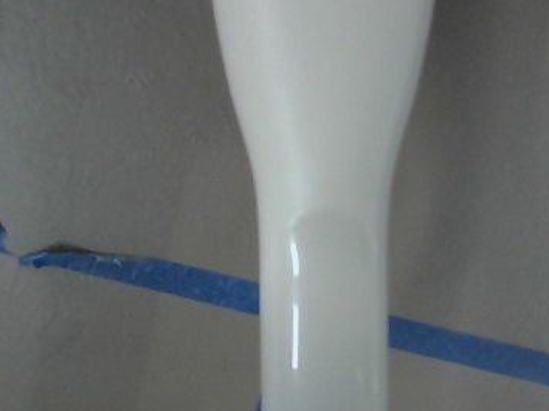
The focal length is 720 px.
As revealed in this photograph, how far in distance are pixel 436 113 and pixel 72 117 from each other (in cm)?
9.0

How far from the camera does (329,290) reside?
0.126 meters

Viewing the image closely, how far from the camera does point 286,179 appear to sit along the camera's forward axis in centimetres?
12.6

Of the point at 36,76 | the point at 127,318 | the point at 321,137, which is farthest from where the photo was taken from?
the point at 127,318

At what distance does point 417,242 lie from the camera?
0.188 meters

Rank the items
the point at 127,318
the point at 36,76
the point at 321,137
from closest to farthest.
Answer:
the point at 321,137, the point at 36,76, the point at 127,318

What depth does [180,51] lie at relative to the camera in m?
0.173

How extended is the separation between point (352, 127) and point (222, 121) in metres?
0.061

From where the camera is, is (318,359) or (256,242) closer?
(318,359)

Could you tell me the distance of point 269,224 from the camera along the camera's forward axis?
13.0cm

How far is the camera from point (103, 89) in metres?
0.177

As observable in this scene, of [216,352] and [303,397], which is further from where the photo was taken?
[216,352]

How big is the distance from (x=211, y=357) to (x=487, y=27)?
0.114 meters

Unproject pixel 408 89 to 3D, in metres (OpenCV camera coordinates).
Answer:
(0.024, -0.021, 0.130)

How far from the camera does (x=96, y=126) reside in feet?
0.592

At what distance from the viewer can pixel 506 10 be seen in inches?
6.51

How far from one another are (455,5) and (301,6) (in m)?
0.059

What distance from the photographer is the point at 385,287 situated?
133mm

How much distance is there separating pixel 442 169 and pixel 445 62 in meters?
0.027

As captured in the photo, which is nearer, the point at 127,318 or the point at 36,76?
the point at 36,76

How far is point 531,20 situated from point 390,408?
0.112 m

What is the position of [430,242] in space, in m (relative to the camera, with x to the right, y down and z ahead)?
(0.040, 0.010, 0.188)

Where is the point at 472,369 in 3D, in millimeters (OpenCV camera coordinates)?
(55, 46, 202)
